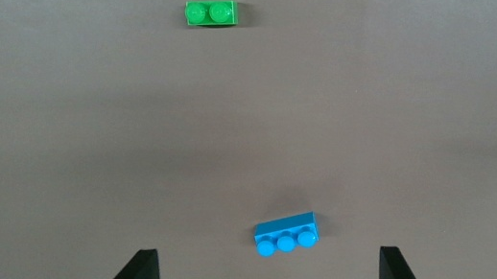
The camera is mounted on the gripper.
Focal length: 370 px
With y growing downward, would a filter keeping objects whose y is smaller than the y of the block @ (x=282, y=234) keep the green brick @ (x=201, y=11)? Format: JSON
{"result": "yes"}

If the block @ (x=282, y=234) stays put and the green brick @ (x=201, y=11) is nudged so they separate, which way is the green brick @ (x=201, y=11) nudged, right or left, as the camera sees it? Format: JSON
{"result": "left"}

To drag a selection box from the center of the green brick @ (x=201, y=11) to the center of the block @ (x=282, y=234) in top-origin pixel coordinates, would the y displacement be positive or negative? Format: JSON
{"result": "positive"}

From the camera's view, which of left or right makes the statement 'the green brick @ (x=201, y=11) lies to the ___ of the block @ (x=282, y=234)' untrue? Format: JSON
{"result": "right"}

